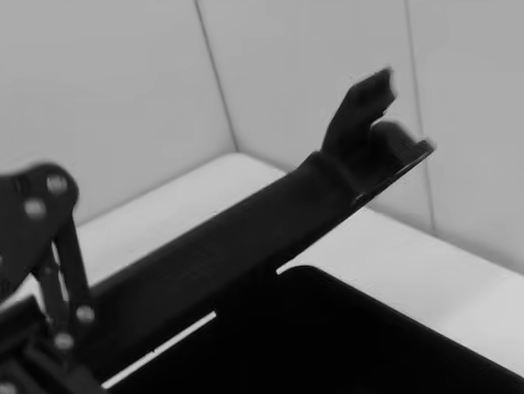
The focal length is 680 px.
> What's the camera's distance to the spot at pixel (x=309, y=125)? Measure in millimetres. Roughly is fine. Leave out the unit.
844
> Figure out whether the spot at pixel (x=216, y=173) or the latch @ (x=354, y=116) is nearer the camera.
latch @ (x=354, y=116)
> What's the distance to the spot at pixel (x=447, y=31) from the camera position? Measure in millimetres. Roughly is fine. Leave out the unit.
562
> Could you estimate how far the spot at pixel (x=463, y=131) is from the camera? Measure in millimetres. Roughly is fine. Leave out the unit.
602
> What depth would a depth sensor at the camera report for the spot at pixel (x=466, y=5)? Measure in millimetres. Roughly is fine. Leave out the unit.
531
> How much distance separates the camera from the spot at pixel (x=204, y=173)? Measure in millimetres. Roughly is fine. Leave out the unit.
1030
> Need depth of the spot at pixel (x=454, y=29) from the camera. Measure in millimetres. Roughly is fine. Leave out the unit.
554
